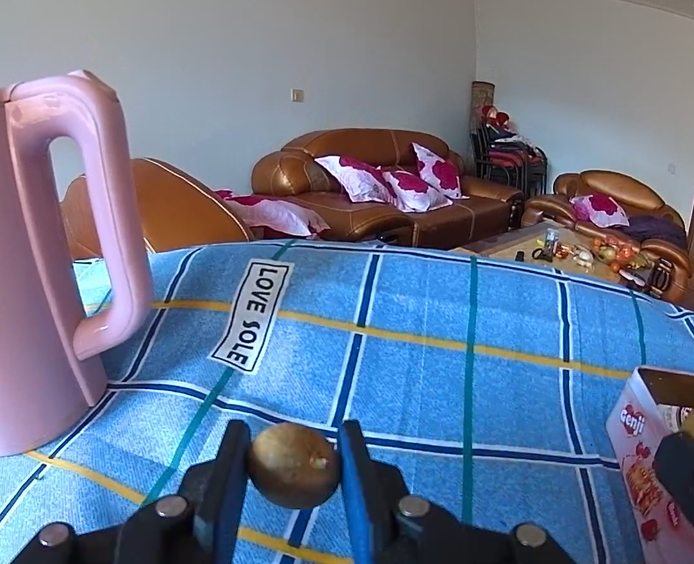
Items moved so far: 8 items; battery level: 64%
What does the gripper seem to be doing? Picking up or moving a fruit
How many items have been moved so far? 8 items
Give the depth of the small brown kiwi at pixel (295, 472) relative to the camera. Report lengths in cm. 9.3cm, roughly.
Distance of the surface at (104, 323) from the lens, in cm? Roughly 19.8cm from the viewpoint.
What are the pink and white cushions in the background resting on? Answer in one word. Sofas
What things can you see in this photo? There is a round brown fruit in a gripper, a pink jug, a printed box, a blue checked cloth, and brown sofas with cushions.
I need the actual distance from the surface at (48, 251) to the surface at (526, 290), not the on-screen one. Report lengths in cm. roughly 32.8cm
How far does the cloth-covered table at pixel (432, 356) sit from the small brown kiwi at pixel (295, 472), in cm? Around 17.9cm.
